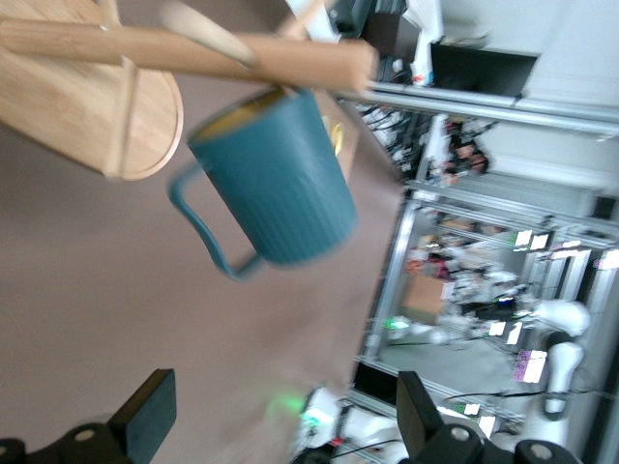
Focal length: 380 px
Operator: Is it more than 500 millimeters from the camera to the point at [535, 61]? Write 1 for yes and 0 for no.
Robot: 1
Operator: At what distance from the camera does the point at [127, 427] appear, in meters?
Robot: 0.113 meters
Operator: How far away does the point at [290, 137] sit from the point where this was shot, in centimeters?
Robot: 20.8 centimeters
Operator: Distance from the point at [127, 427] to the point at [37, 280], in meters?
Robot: 0.316 meters
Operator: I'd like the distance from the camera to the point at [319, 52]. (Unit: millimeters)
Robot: 187 millimeters
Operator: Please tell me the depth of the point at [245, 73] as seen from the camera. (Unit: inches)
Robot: 8.3 inches
